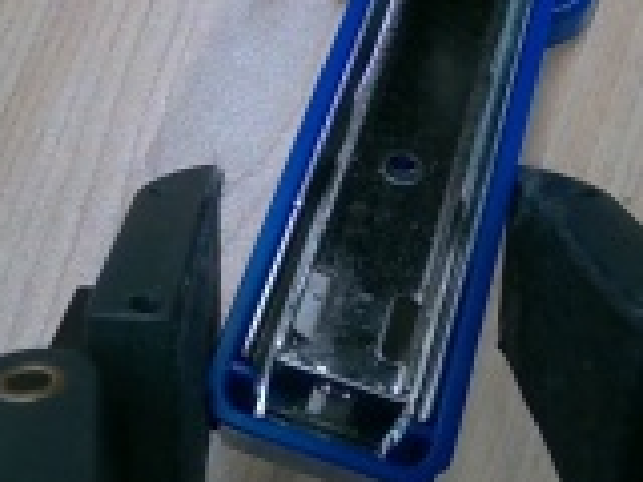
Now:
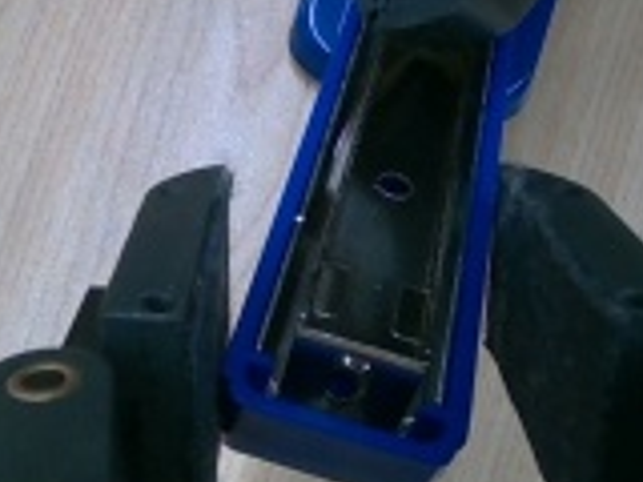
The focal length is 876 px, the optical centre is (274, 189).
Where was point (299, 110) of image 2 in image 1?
[326, 27]
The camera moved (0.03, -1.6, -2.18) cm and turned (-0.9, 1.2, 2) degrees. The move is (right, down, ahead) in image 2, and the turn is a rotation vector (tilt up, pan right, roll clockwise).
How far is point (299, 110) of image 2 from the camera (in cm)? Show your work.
Same point in image 1: (326, 27)
Lens distortion: small
Without the rotation = (326, 27) rotated by (0.9, -1.2, -2) degrees = (302, 11)
Shift in y = 11 - 110 = -99 px
Pixels from centre = 11 - 189 = -178 px
Depth = (focal length · move down - pixels from centre · move ahead) / shift = (876 · (-1.6) - (-178) · (-2.18)) / (-99) = (-1401.6 - 388.04) / (-99) = -1789.64 / (-99) = 18.1 cm
